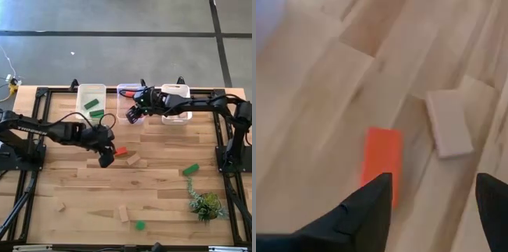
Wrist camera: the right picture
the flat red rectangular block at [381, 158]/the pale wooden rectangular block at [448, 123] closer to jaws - the flat red rectangular block
